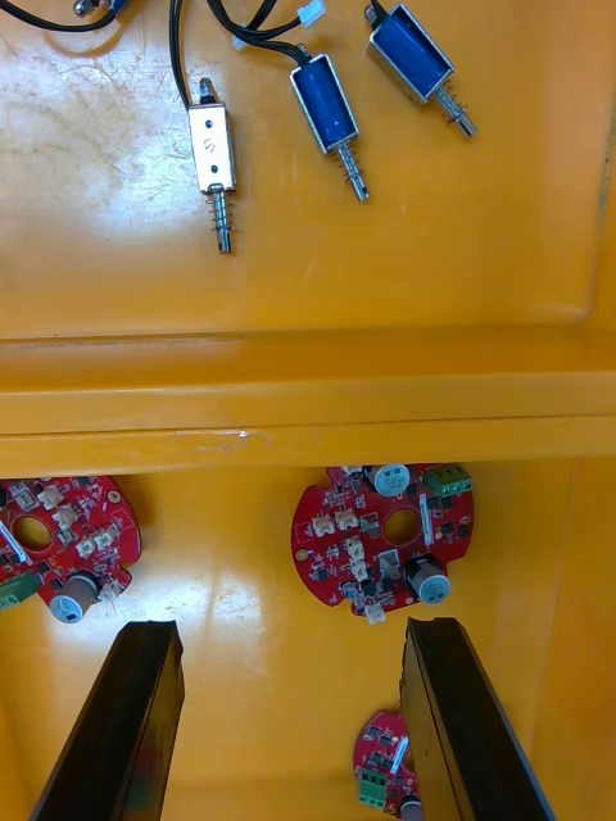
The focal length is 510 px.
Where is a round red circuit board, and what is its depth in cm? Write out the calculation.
Position in the image: (384, 540)
Edges: (291, 546), (470, 542)
Size in pixels = sqrt((470 - 291)**2 + (546 - 542)**2) = 179 px
Physical size ~ 9.0 cm
Distance from the camera = focal length * physical size / size in pixels = 510 * 9.0 / 179 = 25.6 cm
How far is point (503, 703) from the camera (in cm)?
28.7
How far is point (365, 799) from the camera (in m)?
0.283
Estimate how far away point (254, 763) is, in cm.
29.2
